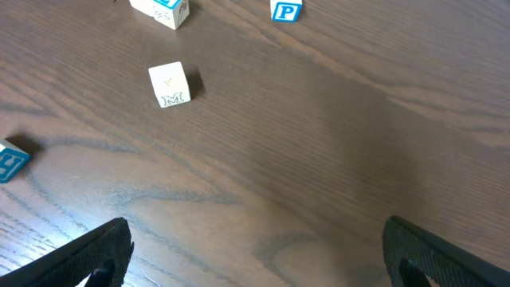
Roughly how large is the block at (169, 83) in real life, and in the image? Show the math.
Physical size ≈ 3.8 cm
Edge pixels: (165, 65), (174, 104)
Size in pixels = √((174 − 165)² + (104 − 65)²) = 40 px
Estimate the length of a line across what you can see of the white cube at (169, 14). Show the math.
Physical size ≈ 3.7 cm
Edge pixels: (153, 14), (188, 14)
Size in pixels = 188 − 153 = 35 px
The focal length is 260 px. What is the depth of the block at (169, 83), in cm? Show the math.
Distance = focal length × physical size ÷ size in pixels = 260 × 3.8 ÷ 40 = 24.7 cm
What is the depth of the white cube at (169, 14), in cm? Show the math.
Distance = focal length × physical size ÷ size in pixels = 260 × 3.7 ÷ 35 = 27.5 cm
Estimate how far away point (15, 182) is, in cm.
22.2
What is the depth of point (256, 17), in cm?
31.0
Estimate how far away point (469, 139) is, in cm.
30.4
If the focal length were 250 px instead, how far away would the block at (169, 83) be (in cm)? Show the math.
Distance = focal length × physical size ÷ size in pixels = 250 × 3.8 ÷ 40 = 23.8 cm
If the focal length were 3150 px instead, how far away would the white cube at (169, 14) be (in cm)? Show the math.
Distance = focal length × physical size ÷ size in pixels = 3150 × 3.7 ÷ 35 = 333.0 cm
